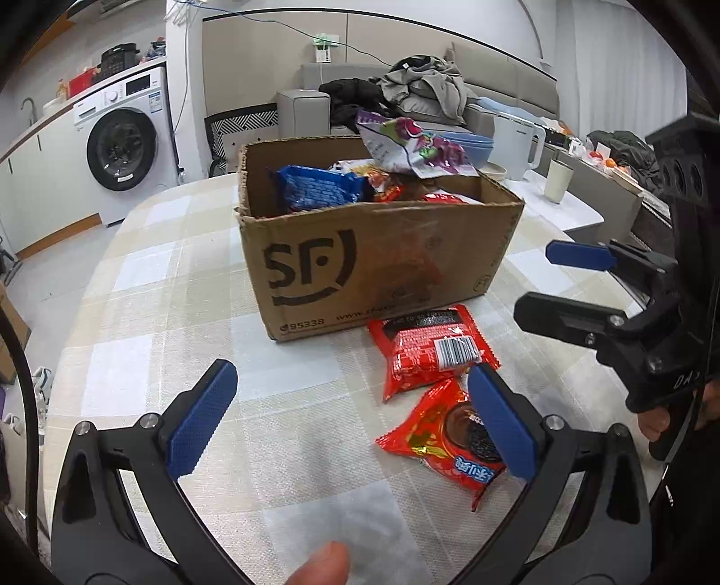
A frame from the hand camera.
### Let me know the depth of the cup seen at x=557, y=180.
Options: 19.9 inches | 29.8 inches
29.8 inches

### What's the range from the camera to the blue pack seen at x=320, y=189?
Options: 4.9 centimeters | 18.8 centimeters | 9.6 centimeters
18.8 centimeters

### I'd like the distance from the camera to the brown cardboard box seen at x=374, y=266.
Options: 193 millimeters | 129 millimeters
193 millimeters

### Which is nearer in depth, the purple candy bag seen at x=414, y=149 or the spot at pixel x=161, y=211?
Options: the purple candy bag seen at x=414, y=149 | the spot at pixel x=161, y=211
the purple candy bag seen at x=414, y=149

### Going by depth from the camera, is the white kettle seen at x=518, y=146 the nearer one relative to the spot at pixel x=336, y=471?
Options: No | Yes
No

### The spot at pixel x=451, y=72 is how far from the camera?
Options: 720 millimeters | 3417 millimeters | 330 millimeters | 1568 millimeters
1568 millimeters

